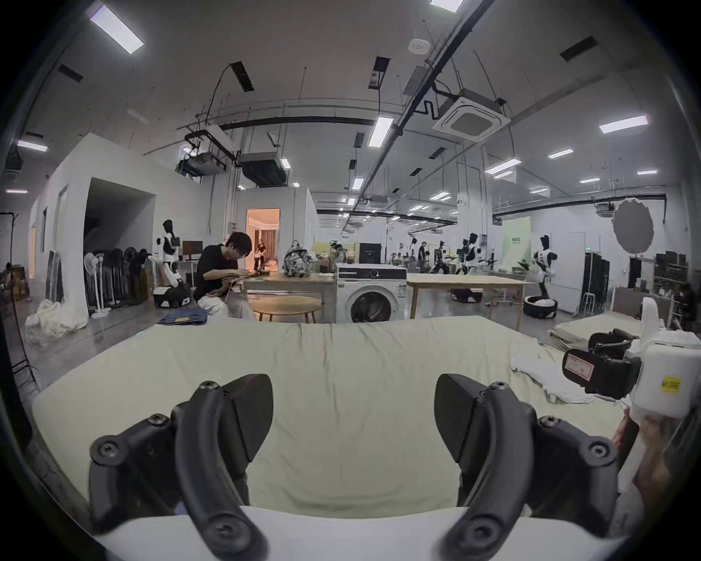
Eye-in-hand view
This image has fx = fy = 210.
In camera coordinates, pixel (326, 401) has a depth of four hundred ninety-two millimetres.
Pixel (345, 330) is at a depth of one thousand nineteen millimetres.
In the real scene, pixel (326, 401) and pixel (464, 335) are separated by seven hundred eighty-one millimetres, point to point.
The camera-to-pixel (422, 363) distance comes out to six hundred ninety-nine millimetres.
